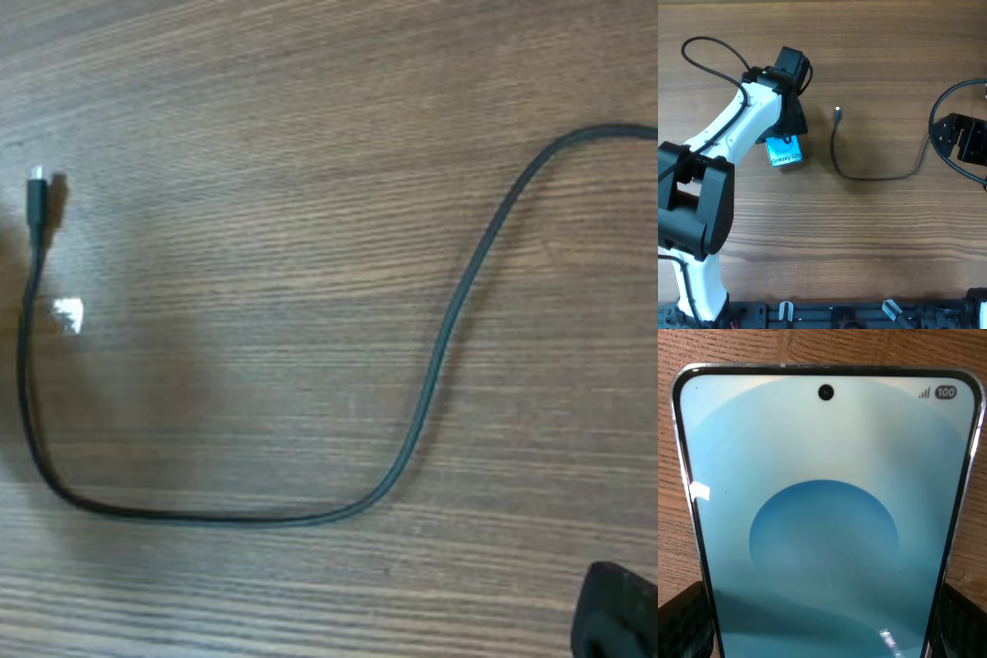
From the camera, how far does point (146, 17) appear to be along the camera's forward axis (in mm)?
363

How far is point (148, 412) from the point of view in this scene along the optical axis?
33.9 cm

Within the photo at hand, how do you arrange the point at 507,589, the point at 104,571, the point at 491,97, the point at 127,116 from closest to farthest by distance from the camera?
the point at 507,589 → the point at 491,97 → the point at 104,571 → the point at 127,116

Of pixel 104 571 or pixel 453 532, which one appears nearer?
pixel 453 532

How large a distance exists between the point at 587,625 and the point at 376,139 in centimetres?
25.2

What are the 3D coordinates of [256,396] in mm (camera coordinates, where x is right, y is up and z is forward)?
(-32, -29, 324)

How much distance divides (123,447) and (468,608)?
16.3 centimetres

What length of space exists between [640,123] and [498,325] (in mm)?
90

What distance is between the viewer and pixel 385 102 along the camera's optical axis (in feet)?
1.056

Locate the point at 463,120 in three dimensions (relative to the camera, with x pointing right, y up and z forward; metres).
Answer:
(0.053, 0.084, 0.312)

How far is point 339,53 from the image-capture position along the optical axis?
1.083ft

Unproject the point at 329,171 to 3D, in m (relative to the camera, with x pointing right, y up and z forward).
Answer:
(-0.001, 0.068, 0.326)

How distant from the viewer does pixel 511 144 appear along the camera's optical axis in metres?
0.305

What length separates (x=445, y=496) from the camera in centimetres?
29.9

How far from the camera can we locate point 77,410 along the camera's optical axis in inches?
13.81

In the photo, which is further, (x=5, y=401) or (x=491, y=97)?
(x=5, y=401)

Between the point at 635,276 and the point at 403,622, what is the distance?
6.14 inches

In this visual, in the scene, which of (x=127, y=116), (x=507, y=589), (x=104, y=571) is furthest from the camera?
(x=127, y=116)

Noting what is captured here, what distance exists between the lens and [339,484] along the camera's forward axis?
31.0 centimetres

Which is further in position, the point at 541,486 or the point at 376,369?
the point at 376,369

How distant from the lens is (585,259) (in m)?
0.293

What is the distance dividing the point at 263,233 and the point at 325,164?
40 mm

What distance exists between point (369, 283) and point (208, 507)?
0.393 feet
